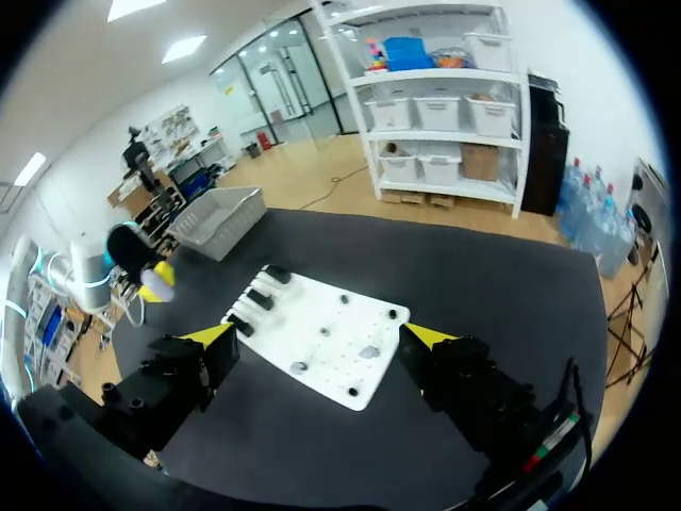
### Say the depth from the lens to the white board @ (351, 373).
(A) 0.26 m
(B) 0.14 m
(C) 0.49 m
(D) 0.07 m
A

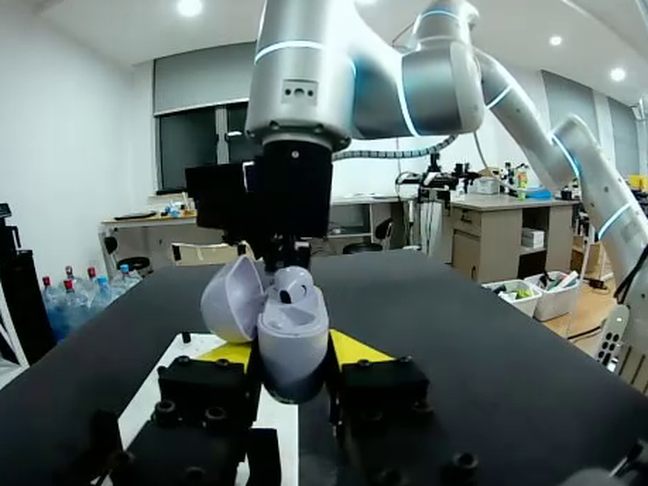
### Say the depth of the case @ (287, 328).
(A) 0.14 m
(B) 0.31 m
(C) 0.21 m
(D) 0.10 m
D

